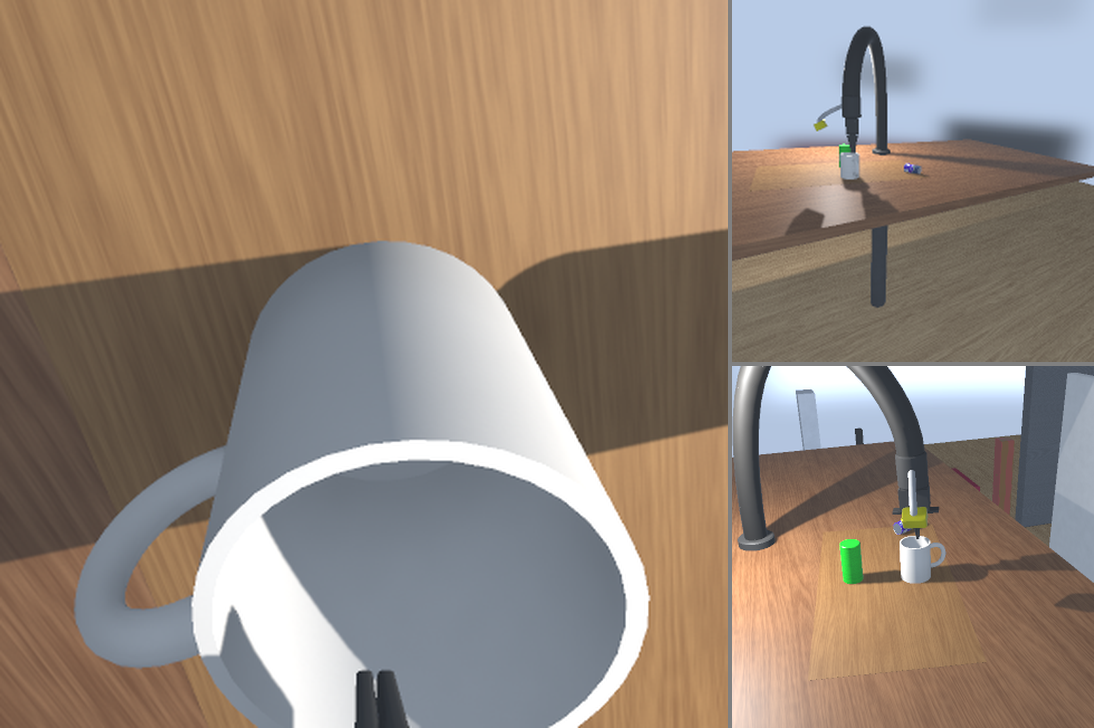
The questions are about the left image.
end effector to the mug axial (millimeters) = 60
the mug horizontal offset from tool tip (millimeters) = 10 to the right
